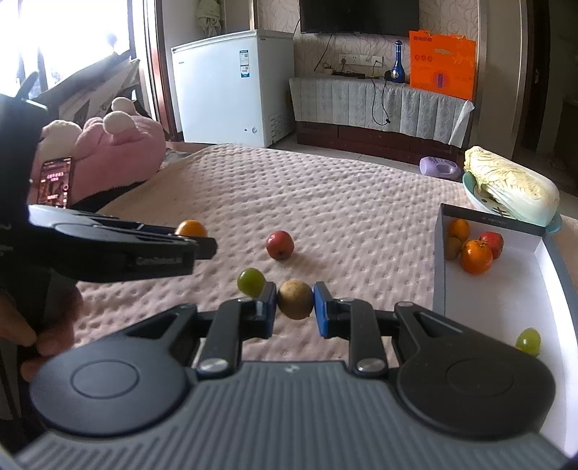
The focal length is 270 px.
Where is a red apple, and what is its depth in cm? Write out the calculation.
Position in the image: (280, 244)
Edge pixels: (273, 232), (286, 259)
Size in pixels = √((286 - 273)² + (259 - 232)²) = 30 px
Actual size ≈ 3.3 cm
Depth = focal length · actual size / size in pixels = 270 · 3.3 / 30 = 29.7 cm
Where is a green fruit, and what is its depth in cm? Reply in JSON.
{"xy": [250, 281], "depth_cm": 25.0}
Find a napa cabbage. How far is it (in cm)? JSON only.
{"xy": [513, 184], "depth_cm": 31.2}
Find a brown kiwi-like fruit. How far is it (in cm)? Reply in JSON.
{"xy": [295, 299], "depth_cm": 13.0}
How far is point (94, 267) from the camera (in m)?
0.097
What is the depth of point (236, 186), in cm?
45.2
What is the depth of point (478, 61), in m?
1.309
